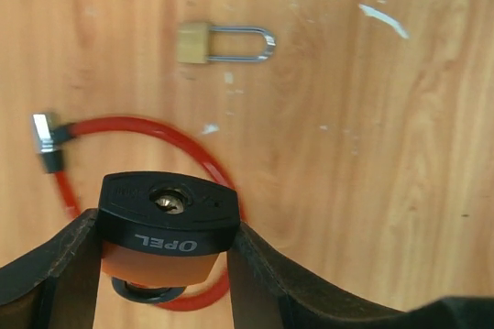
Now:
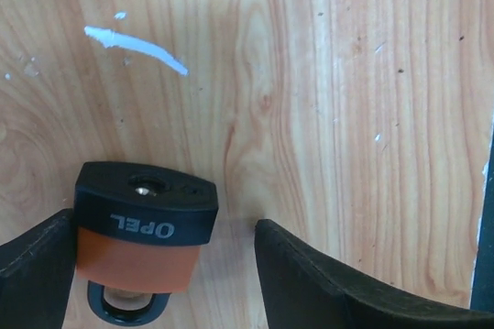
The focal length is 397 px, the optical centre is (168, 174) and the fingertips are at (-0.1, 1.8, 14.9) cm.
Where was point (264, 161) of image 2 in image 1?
[436, 101]
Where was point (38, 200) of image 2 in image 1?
[292, 91]
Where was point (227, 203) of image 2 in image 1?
[401, 123]
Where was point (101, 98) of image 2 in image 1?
[352, 41]
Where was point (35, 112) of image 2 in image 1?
[315, 42]
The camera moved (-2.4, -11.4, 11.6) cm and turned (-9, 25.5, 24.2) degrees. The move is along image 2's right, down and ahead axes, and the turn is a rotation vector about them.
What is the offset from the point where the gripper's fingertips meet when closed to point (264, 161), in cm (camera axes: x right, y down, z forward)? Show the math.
In image 1: (436, 101)
Lens distortion: small
Corrected for the turn = (436, 101) rotated by (9, -25.5, -24.2) degrees = (182, -9)
Parallax in y = -9 - 161 = -170 px
Pixels from centre = -9 - 174 = -183 px
Depth = (focal length * move down - pixels from centre * move ahead) / parallax = (397 * (-11.4) - (-183) * 11.6) / (-170) = (-4525.8 - (-2122.8)) / (-170) = -2403 / (-170) = 14.1 cm
Right of the camera = (x - centre x) * depth / focal length = (264 - 168) * 14.1 / 397 = 3.4 cm
Down from the camera = (y - centre y) * depth / focal length = (161 - 174) * 14.1 / 397 = -0.5 cm
From the fingertips = (right, down, depth) - fingertips = (3.4, -0.5, 14.1) - (-0.1, 1.8, 14.9) = (3.5, -2.3, -0.8) cm
Is that point where the fingertips would close? no
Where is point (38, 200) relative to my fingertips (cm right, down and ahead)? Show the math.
In image 1: (292, 91)
Lens distortion: small
Corrected for the turn = (292, 91) rotated by (9, -25.5, -24.2) degrees = (57, 18)
Parallax in y = 18 - 200 = -182 px
Pixels from centre = 18 - 174 = -156 px
Depth = (focal length * move down - pixels from centre * move ahead) / parallax = (397 * (-11.4) - (-156) * 11.6) / (-182) = (-4525.8 - (-1809.6)) / (-182) = -2716.2 / (-182) = 14.9 cm
Right of the camera = (x - centre x) * depth / focal length = (38 - 168) * 14.9 / 397 = -4.9 cm
Down from the camera = (y - centre y) * depth / focal length = (200 - 174) * 14.9 / 397 = 1.0 cm
From the fingertips = (right, down, depth) - fingertips = (-4.9, 1.0, 14.9) - (-0.1, 1.8, 14.9) = (-4.8, -0.8, 0.0) cm
Is that point where the fingertips would close? maybe
